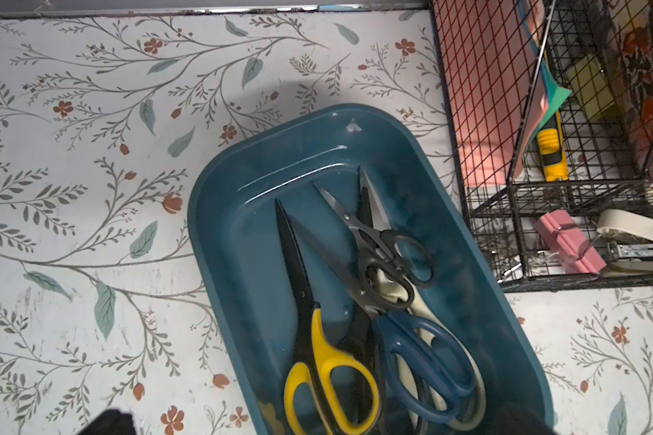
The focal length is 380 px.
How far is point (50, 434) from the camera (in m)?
0.262
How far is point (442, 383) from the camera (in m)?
0.242
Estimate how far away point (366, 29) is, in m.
0.372
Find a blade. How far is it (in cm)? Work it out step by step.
Location: (289, 246)
Opposite edges: (277, 198), (309, 317)
Apparent span = sqrt((309 - 277)**2 + (317 - 198)**2) = 123 px
True span ~ 9.2 cm
Distance from the camera = focal length * true span / apparent span = 380 * 9.2 / 123 = 28.4 cm
